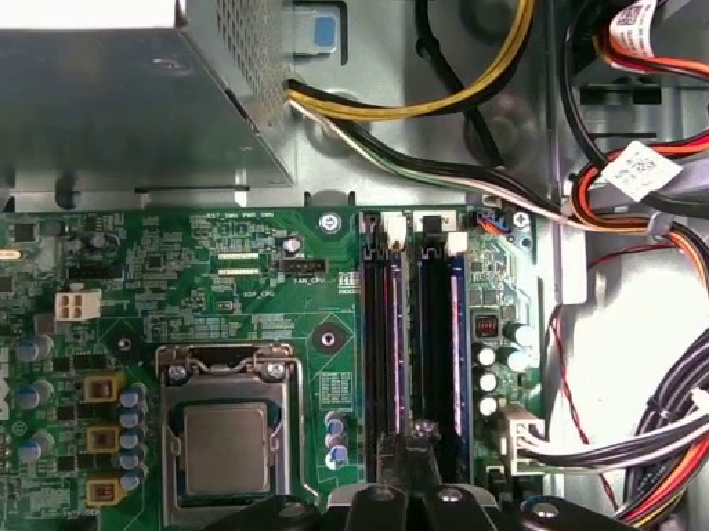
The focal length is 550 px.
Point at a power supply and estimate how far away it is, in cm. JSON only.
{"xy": [83, 40], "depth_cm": 6.8}
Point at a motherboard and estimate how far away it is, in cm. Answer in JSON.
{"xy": [208, 278], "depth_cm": 20.5}
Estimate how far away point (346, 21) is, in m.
0.22
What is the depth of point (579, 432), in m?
0.22
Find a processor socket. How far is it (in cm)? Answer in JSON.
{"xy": [224, 444], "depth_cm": 19.7}
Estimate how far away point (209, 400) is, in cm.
19.8
